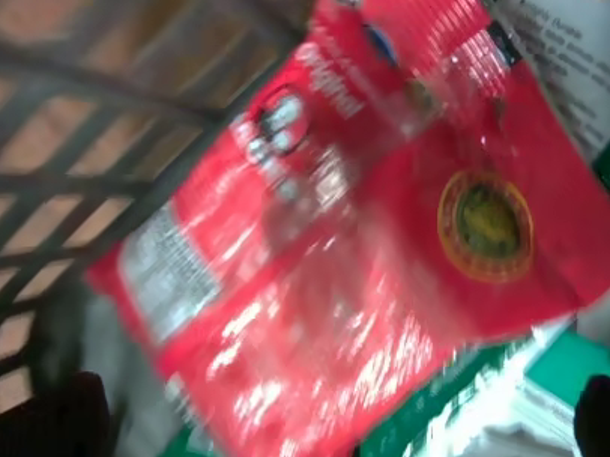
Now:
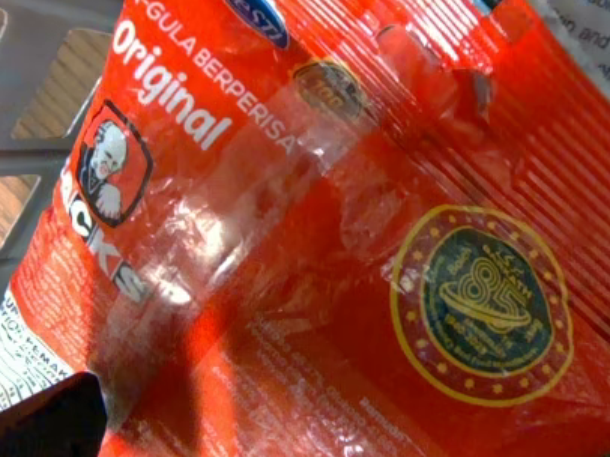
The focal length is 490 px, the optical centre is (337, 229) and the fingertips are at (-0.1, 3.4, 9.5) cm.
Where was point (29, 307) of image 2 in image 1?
[186, 212]
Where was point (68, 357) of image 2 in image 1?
[213, 245]
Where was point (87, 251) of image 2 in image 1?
[256, 172]
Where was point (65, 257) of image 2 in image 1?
[232, 177]
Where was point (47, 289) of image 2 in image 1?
[208, 198]
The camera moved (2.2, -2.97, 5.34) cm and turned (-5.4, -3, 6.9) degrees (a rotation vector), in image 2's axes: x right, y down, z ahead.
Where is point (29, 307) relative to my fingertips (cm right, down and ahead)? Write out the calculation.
Match in image 1: (186, 212)
Lens distortion: small
Corrected for the turn = (186, 212) rotated by (5.4, 3, -6.9) degrees = (209, 183)
Shift in x = 209 - 29 = 180 px
Pixels from centre = 209 - 337 = -128 px
Depth = (focal length * move right - pixels from centre * move ahead) / shift = (490 * 2.2 - (-128) * 5.34) / 180 = (1078 - (-683.52)) / 180 = 1761.52 / 180 = 9.8 cm
Right of the camera = (x - centre x) * depth / focal length = (29 - 337) * 9.8 / 490 = -6.2 cm
Down from the camera = (y - centre y) * depth / focal length = (307 - 229) * 9.8 / 490 = 1.6 cm
From the fingertips = (right, down, depth) - fingertips = (-6.2, 1.6, 9.8) - (-0.1, 3.4, 9.5) = (-6.1, -1.8, 0.3) cm
Between the fingers? no
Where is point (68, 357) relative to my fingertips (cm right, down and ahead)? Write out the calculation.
Match in image 1: (213, 245)
Lens distortion: small
Corrected for the turn = (213, 245) rotated by (5.4, 3, -6.9) degrees = (240, 212)
Shift in x = 240 - 68 = 172 px
Pixels from centre = 240 - 337 = -97 px
Depth = (focal length * move right - pixels from centre * move ahead) / shift = (490 * 2.2 - (-97) * 5.34) / 172 = (1078 - (-517.98)) / 172 = 1595.98 / 172 = 9.3 cm
Right of the camera = (x - centre x) * depth / focal length = (68 - 337) * 9.3 / 490 = -5.1 cm
Down from the camera = (y - centre y) * depth / focal length = (357 - 229) * 9.3 / 490 = 2.4 cm
From the fingertips = (right, down, depth) - fingertips = (-5.1, 2.4, 9.3) - (-0.1, 3.4, 9.5) = (-5.0, -1.0, -0.2) cm
Between the fingers? no
